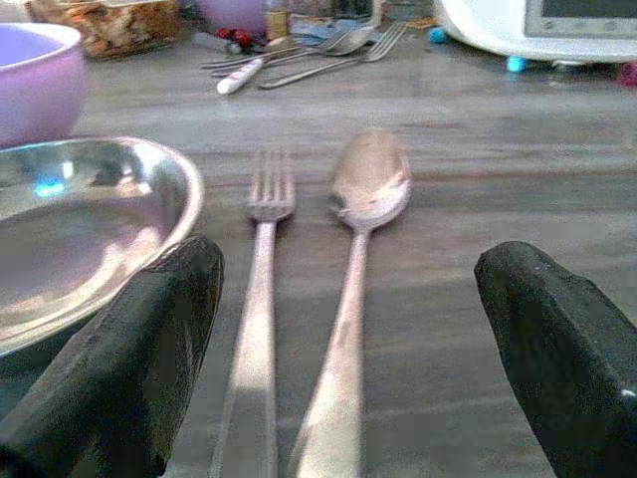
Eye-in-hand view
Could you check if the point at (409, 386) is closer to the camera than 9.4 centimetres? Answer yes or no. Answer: no
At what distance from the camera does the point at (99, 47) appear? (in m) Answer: about 0.428 metres
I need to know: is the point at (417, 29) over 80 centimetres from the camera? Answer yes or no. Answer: no
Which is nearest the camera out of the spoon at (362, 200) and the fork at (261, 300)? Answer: the fork
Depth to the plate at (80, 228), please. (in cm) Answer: about 17.8 centimetres
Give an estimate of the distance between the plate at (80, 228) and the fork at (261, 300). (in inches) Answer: about 3.7 inches
